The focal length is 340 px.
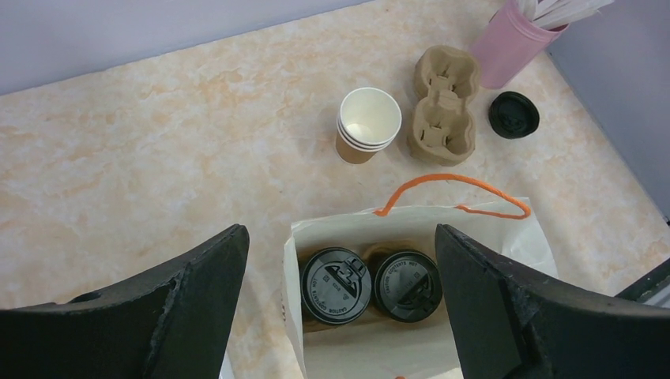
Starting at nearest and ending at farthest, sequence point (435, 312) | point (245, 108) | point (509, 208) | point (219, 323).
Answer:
point (219, 323), point (509, 208), point (435, 312), point (245, 108)

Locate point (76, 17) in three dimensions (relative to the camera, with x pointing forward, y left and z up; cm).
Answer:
(46.5, 36.4, 23.7)

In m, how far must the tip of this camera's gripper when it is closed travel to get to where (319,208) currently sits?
0.394

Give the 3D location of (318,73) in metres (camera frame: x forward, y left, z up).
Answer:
(0.619, 0.041, 0.210)

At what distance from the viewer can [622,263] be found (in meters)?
0.609

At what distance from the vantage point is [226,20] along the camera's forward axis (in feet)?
1.905

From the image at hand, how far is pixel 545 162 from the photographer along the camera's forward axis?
0.647m

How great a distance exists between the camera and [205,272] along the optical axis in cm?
10.2

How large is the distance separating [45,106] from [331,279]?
1.679 ft

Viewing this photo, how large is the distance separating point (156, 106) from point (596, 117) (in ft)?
2.782

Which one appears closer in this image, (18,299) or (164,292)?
(164,292)

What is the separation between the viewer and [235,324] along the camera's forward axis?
1.545ft

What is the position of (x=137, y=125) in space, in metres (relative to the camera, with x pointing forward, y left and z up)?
(0.532, 0.318, 0.101)

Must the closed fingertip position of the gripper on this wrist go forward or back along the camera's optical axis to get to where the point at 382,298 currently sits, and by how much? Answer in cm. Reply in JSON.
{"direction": "forward", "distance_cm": 26.5}

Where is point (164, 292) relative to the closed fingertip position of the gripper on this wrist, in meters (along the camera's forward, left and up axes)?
(-0.070, 0.041, -0.005)

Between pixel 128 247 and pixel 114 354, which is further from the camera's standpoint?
pixel 128 247

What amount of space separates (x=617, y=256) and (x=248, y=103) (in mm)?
710

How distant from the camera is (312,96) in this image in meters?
0.602

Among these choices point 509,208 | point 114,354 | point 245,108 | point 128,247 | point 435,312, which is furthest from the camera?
point 245,108

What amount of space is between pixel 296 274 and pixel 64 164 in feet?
1.487

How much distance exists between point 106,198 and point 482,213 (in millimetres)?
503

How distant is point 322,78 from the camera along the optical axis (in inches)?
24.30

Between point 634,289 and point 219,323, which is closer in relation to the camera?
point 219,323

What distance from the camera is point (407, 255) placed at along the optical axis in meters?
0.425

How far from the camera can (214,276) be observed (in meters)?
0.110

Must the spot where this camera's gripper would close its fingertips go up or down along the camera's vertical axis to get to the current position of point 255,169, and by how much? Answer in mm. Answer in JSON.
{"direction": "up", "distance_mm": 52}

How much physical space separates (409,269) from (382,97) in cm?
24.1
